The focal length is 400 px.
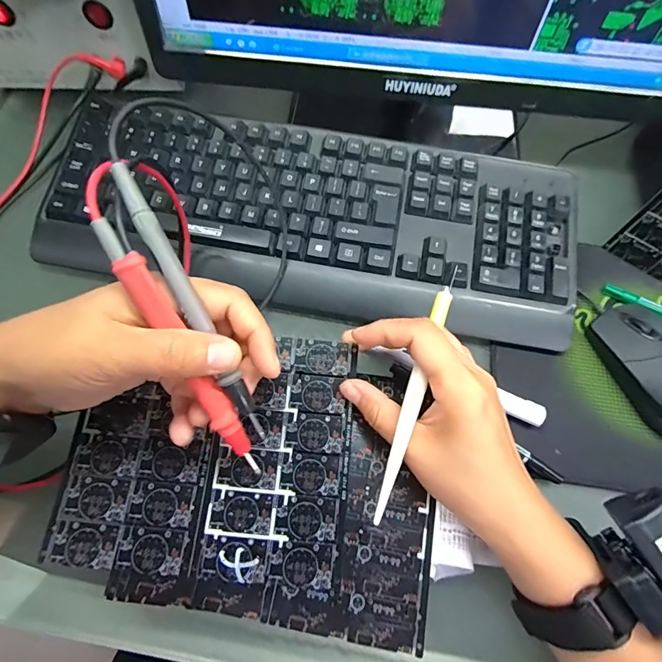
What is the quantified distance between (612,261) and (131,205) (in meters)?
0.389

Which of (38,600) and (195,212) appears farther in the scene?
(195,212)

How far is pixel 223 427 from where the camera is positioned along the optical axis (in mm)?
202

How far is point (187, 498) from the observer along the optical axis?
0.234m

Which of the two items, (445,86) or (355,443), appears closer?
(355,443)

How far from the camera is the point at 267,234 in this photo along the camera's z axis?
32.1cm

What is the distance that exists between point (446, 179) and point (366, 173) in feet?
0.220

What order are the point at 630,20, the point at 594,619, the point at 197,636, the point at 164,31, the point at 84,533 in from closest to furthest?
the point at 594,619
the point at 84,533
the point at 197,636
the point at 630,20
the point at 164,31

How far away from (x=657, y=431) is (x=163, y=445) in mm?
347

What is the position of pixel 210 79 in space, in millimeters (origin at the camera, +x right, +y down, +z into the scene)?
(-103, -216, 346)

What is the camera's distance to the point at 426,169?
33.9 centimetres

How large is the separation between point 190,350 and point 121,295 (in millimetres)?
45

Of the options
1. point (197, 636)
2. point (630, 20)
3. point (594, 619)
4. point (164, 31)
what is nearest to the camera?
point (594, 619)

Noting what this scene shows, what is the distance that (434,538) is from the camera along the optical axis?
23.6cm

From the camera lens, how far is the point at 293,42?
313 millimetres

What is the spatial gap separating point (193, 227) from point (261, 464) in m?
0.190

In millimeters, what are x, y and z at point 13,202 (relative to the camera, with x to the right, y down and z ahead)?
(-278, -112, 354)

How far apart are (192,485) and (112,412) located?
68 mm

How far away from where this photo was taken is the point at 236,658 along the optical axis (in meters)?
0.247

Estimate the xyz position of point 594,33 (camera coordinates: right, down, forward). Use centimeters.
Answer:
(18.8, -21.2, 28.8)

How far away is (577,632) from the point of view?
7.96 inches

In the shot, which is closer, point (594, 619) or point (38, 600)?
point (594, 619)

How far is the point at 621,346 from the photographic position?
0.303m
